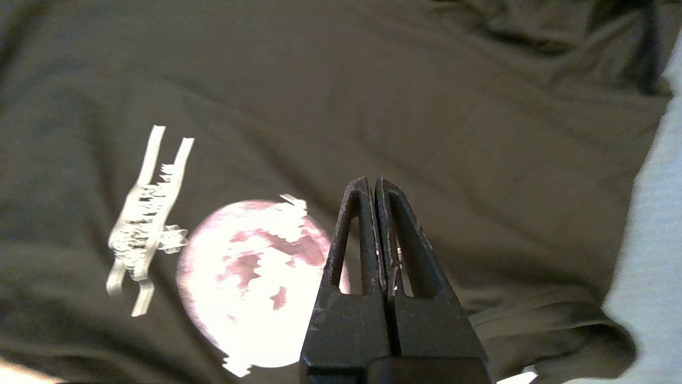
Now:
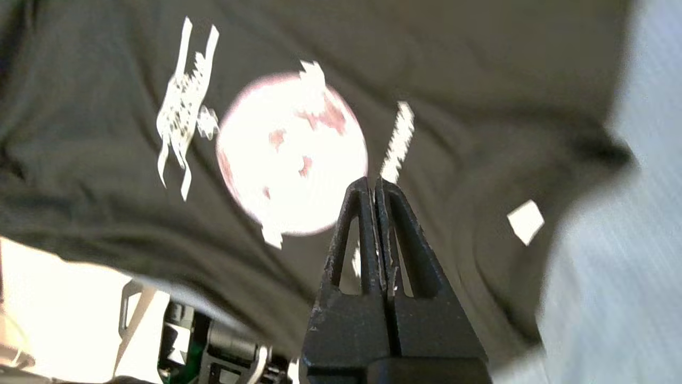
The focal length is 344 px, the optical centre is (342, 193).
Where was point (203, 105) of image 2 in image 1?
[169, 220]
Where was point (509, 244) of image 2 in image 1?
out of view
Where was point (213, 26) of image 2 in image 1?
[184, 138]
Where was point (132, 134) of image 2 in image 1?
[84, 242]
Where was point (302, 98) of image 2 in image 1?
[279, 226]
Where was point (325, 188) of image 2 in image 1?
[298, 325]
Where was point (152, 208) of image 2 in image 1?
[100, 325]
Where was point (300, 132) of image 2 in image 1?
[275, 262]
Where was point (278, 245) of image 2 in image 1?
[244, 377]
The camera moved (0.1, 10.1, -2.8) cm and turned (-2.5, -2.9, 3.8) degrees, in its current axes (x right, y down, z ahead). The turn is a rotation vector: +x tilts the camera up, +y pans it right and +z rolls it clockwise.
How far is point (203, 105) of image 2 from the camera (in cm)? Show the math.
Same point in image 1: (169, 220)
Lens distortion: small
Without the rotation = (169, 220) rotated by (2.5, 2.9, -3.8) degrees = (192, 215)
Shift in y = 215 - 105 = 110 px
Pixels from centre = 215 - 193 = 22 px
Depth = (focal length × move down - pixels from centre × move ahead) / shift = (344 × 10.1 - 22 × (-2.8)) / 110 = (3474.4 - (-61.6)) / 110 = 3536 / 110 = 32.1 cm
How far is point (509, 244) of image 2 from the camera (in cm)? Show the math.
Same point in image 1: out of view, so can't triangulate
Depth by eye ≈ 29.2 cm
